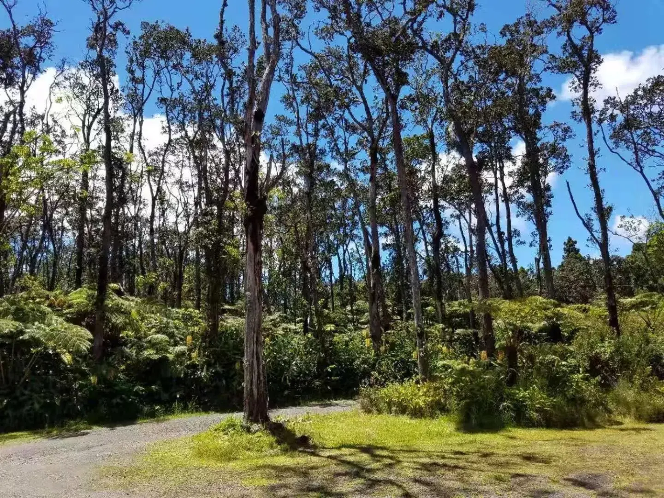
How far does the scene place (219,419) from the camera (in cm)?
993

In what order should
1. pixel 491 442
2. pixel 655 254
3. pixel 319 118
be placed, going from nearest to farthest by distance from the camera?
pixel 491 442 < pixel 319 118 < pixel 655 254

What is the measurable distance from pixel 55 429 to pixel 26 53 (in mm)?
18152

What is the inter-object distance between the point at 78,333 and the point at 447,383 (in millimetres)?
7454

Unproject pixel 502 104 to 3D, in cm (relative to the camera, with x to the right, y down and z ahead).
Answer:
(703, -595, 2066)

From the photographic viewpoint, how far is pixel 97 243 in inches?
1048

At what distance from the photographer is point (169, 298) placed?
27.1m

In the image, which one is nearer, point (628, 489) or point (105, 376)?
point (628, 489)

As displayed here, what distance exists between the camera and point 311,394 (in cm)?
1325

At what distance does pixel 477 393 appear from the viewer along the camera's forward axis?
29.8 ft

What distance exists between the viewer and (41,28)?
20422mm

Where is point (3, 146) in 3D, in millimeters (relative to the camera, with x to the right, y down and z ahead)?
(-13758, -4283, 20984)

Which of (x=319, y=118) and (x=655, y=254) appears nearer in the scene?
(x=319, y=118)

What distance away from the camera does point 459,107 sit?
18.1 m

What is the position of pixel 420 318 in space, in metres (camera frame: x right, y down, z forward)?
(1.92, 1.50, 10.83)

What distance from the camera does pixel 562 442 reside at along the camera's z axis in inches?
282

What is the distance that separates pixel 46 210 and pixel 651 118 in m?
30.4

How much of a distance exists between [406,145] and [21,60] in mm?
16985

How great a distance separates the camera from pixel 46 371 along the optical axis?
10359mm

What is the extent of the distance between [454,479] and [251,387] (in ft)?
11.9

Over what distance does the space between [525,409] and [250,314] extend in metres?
5.02

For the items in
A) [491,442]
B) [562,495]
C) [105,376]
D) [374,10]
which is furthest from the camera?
[374,10]
